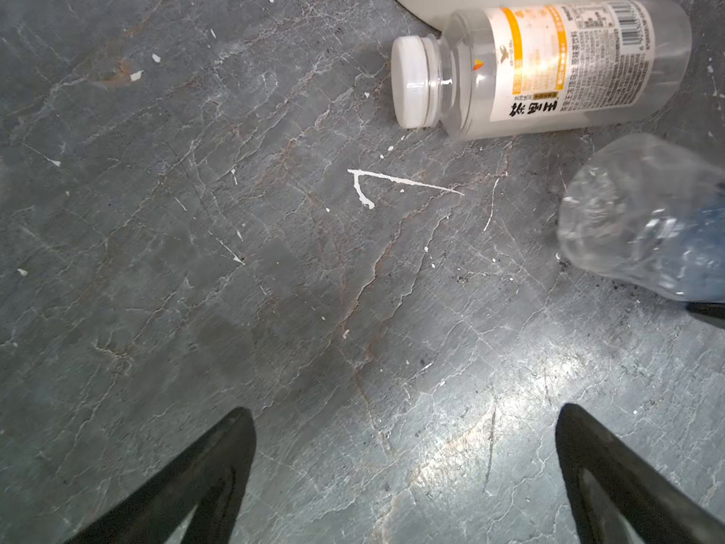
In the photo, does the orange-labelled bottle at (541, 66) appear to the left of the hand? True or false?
false
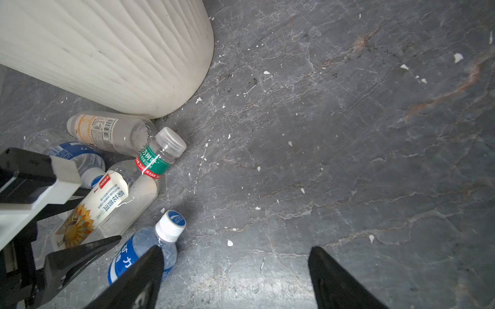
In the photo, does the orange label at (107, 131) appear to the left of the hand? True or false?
true
